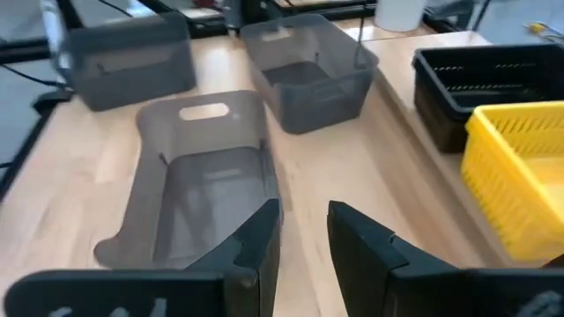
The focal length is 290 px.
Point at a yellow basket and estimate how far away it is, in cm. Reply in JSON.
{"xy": [508, 172], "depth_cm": 20.1}
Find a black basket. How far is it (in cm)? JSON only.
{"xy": [469, 77], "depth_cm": 33.3}
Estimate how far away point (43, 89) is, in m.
0.574
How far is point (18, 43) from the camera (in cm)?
66.1
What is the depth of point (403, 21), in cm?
59.2
